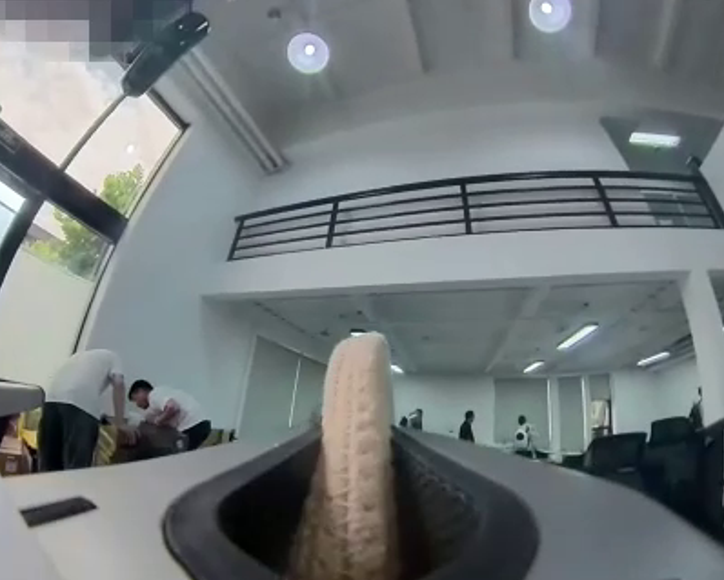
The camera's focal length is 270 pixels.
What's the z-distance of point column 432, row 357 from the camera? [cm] 562 centimetres
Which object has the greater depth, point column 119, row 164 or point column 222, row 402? point column 222, row 402
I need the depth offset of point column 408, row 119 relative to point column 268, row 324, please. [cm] -103 centimetres
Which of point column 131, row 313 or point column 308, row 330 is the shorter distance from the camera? point column 131, row 313
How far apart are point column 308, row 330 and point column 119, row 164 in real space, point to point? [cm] 404 centimetres
